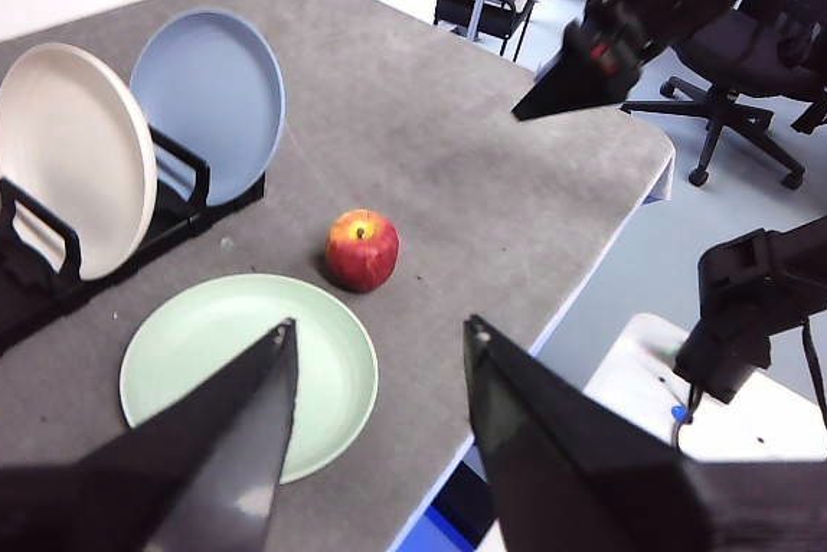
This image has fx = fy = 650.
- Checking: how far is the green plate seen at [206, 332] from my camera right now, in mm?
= 571
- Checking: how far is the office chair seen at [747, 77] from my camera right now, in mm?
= 2196
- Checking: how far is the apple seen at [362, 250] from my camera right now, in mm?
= 594
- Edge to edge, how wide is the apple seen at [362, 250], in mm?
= 69
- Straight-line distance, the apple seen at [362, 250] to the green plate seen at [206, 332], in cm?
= 15.4
